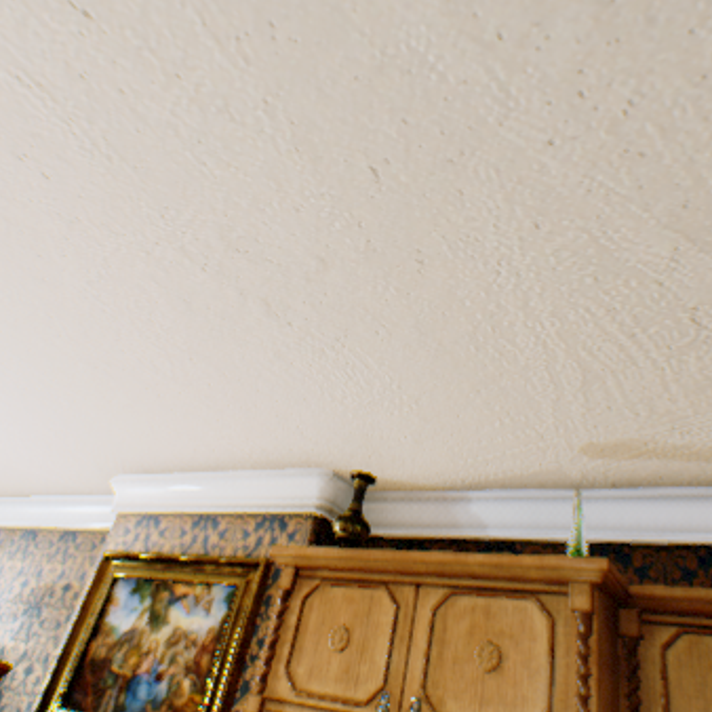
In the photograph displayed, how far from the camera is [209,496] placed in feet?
14.9

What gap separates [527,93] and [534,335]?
1.08 m

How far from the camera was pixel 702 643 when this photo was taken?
8.05 feet

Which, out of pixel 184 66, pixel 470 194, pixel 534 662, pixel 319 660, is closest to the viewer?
pixel 184 66

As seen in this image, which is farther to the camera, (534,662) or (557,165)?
(534,662)

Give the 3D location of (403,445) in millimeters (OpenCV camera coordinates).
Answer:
(246, 425, 3565)

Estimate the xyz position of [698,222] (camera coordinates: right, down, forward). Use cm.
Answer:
(97, -38, 185)

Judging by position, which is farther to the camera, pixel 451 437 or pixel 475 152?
pixel 451 437

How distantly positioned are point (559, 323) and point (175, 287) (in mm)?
1510

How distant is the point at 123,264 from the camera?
269cm

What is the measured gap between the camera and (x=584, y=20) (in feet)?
4.60

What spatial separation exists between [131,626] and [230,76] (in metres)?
3.62

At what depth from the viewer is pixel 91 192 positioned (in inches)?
92.2

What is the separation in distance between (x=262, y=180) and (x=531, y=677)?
6.12ft

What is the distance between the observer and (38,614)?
5.44 m

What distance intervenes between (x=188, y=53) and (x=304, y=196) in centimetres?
57

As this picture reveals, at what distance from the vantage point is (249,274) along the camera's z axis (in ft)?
8.40

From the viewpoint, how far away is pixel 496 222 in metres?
2.02

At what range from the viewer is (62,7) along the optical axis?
1.68m

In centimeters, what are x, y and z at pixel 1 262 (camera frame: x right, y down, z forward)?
(-152, -42, 289)

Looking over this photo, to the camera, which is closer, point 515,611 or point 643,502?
point 515,611

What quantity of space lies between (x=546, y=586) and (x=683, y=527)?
1085 mm

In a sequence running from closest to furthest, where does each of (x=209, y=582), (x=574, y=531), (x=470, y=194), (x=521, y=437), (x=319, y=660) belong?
(x=470, y=194)
(x=319, y=660)
(x=521, y=437)
(x=574, y=531)
(x=209, y=582)
